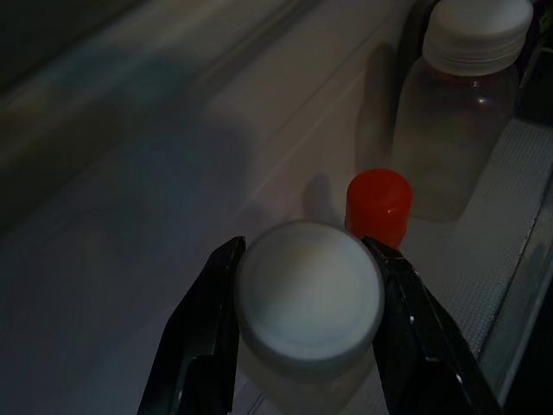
- distance from the surface at (394, 385) to the white-capped bottle at (309, 299) in centimetres?
- The white-capped bottle at (309, 299) lies at a distance from the surface at (394, 385) of about 2.5 centimeters.
- Give me the depth of the white-capped bottle at (309, 299). Answer in centimetres.
- Relative to the camera, the white-capped bottle at (309, 299) sits at a depth of 7.8 centimeters.
- What is the Euclidean distance between the surface at (339, 283) and the surface at (295, 308) in centimetres?
- The straight-line distance between the surface at (339, 283) and the surface at (295, 308) is 1.2 centimeters.
- Find the distance between the surface at (412, 335) and the camera. Answer in centimetres.
- The camera depth at the surface at (412, 335) is 6.9 centimeters.
- Quick one: depth of the surface at (410, 335) in centimetres?
- From the look of it, the surface at (410, 335) is 6.9 centimeters from the camera.
- Give the depth of the surface at (394, 385) relative to the camera. Answer in centimetres.
- The depth of the surface at (394, 385) is 7.3 centimeters.
- How far do you reckon the surface at (384, 291) is from the surface at (410, 335) in centimetres?
- As the crow flies, the surface at (384, 291) to the surface at (410, 335) is 1.4 centimeters.
